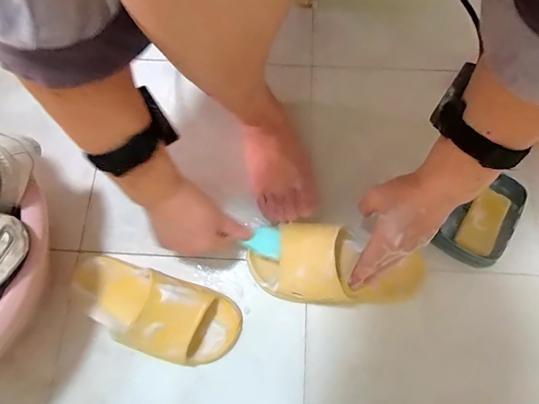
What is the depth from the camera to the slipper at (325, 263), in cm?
43.8
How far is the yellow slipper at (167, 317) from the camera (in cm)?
44.4
